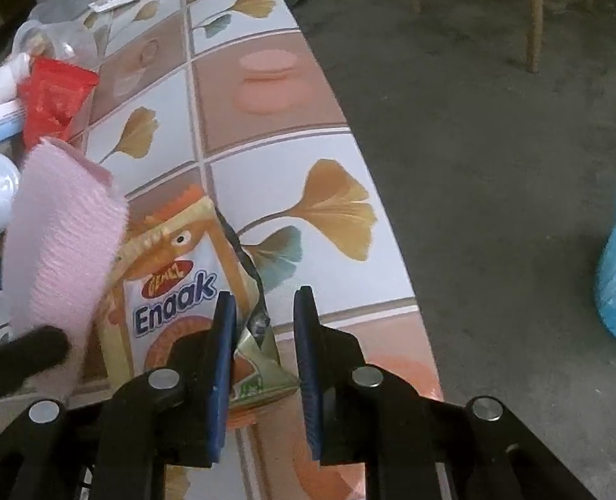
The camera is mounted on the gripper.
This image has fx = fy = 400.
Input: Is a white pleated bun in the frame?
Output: No
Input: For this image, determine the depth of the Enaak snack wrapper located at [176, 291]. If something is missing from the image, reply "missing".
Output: From the look of it, the Enaak snack wrapper located at [176, 291] is 14.2 cm from the camera.
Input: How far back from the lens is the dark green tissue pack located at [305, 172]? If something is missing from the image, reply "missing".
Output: missing
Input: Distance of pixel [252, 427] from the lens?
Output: Measured from the camera, pixel [252, 427] is 13.1 cm away.
